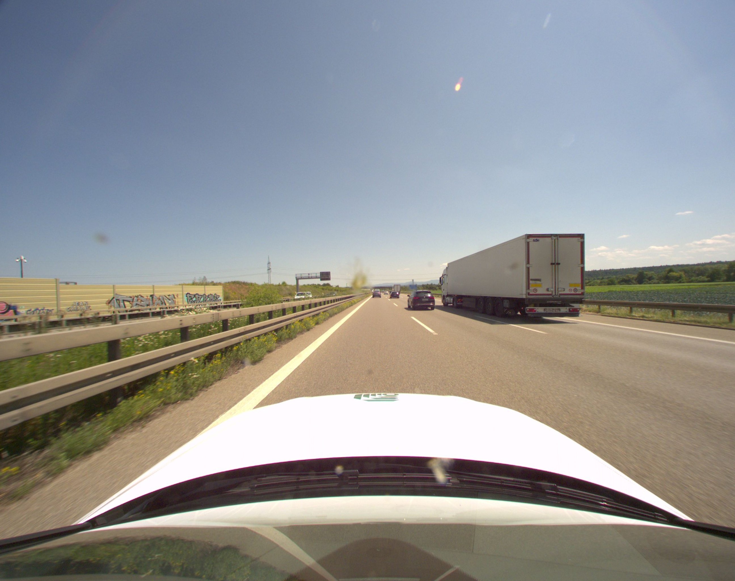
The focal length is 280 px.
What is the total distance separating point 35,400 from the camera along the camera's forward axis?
255 centimetres

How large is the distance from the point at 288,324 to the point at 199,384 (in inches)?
203

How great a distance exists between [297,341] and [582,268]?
11.5m

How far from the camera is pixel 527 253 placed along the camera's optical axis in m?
12.3

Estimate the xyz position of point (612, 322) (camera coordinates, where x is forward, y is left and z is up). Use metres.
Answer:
(12.78, -11.13, -1.52)

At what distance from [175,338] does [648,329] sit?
48.7 feet

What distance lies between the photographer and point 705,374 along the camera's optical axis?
4.86m

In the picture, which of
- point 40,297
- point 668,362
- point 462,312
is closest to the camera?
point 668,362

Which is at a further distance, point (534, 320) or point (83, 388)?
point (534, 320)

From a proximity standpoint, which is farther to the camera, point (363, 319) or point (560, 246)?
point (363, 319)

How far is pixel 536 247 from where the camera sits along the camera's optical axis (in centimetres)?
1163

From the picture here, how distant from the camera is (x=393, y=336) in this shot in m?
9.41

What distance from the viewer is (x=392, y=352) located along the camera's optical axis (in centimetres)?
700

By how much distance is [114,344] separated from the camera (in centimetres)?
362

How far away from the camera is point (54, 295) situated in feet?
78.0

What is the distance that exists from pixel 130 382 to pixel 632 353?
32.0ft

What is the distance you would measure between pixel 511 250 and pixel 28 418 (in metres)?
15.4

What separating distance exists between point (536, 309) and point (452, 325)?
14.2 ft

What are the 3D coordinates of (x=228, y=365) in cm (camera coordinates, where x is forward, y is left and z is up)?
(528, 276, -146)

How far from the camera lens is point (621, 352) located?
264 inches

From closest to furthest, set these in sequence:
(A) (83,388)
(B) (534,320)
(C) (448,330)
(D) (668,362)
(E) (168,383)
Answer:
(A) (83,388) → (E) (168,383) → (D) (668,362) → (C) (448,330) → (B) (534,320)

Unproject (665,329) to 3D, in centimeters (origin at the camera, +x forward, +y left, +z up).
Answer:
(1025, -1092, -149)

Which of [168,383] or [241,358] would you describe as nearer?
[168,383]
